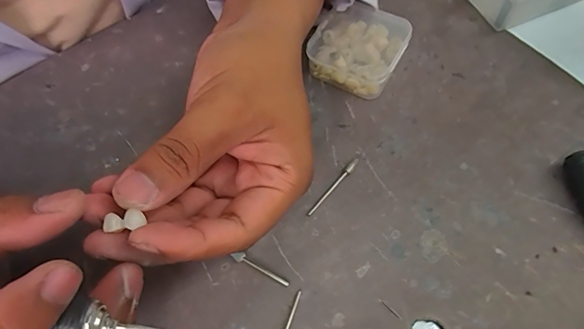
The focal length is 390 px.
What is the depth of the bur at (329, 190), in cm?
23.0
